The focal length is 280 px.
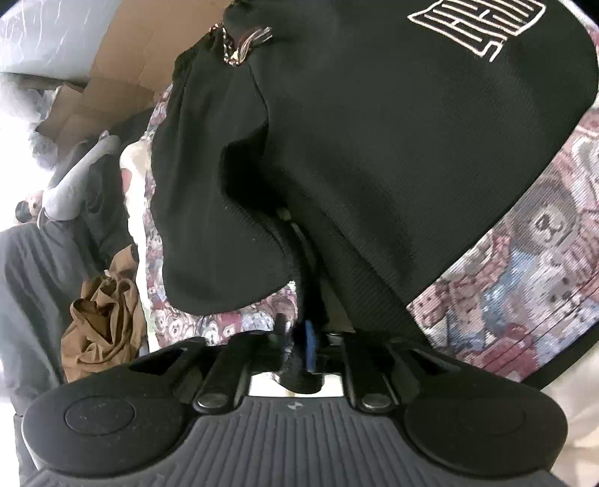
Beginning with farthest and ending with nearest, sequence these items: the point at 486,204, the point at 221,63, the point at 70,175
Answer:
the point at 70,175, the point at 221,63, the point at 486,204

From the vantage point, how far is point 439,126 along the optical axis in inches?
5.10

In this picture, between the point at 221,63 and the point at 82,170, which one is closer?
the point at 221,63

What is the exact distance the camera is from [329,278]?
0.169 metres

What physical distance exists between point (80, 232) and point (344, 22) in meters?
0.670

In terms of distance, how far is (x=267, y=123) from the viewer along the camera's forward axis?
20.8 cm

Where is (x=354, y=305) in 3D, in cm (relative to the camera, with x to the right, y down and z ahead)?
(3.4, 3.0, 15.7)

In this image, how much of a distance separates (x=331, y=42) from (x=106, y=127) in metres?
0.723

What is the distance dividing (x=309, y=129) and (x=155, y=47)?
55.4cm

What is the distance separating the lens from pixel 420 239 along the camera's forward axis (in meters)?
0.138

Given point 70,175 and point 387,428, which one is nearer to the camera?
point 387,428

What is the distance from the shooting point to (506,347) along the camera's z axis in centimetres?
10.3

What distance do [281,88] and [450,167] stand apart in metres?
0.148

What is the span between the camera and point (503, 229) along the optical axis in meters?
0.108

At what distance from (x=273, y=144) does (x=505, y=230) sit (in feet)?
0.560

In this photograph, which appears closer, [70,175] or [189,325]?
[189,325]

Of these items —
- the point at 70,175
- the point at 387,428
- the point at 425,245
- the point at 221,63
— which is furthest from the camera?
the point at 70,175

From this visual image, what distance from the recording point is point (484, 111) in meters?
0.110

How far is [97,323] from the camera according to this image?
0.412 m

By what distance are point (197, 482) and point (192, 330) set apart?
0.968ft

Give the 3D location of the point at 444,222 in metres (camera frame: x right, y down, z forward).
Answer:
(0.077, -0.016, 0.130)

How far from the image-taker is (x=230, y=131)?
0.252m

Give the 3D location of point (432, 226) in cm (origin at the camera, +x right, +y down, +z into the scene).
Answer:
(7.2, -1.4, 13.4)
